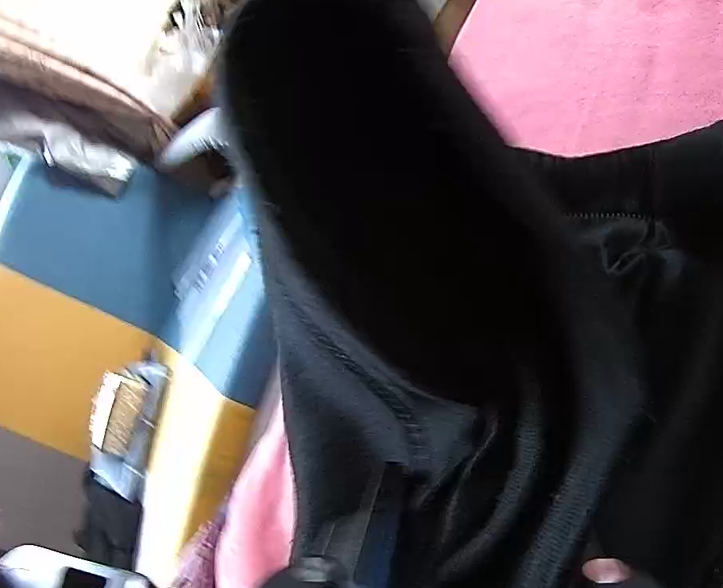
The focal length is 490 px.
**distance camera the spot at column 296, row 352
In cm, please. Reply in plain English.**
The distance between the lens and the spot at column 296, row 352 is 11.3 cm.

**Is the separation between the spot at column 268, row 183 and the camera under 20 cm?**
Yes.

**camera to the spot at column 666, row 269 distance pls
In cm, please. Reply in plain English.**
The camera is separated from the spot at column 666, row 269 by 15.2 cm.

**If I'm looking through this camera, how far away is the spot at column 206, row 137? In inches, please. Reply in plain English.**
Looking through the camera, the spot at column 206, row 137 is about 33.1 in away.

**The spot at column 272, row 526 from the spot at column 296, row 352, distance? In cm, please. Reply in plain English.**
Between the spot at column 272, row 526 and the spot at column 296, row 352, the distance is 25.0 cm.

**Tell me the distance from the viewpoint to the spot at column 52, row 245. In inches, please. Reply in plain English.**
The estimated depth of the spot at column 52, row 245 from the camera is 41.6 in.

